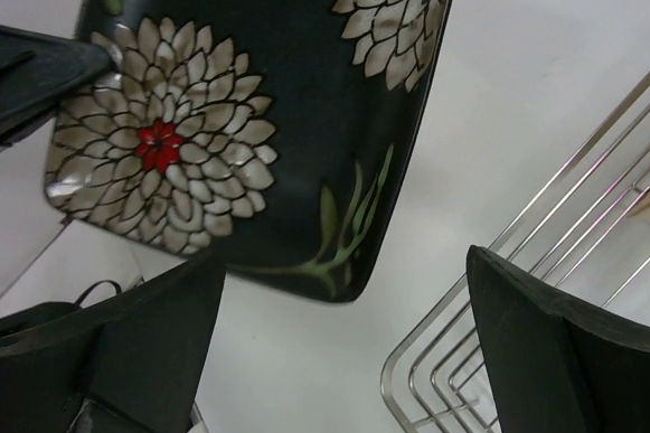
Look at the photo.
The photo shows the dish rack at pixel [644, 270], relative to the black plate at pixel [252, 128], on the right.
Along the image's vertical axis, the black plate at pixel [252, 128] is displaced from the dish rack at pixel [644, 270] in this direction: up.
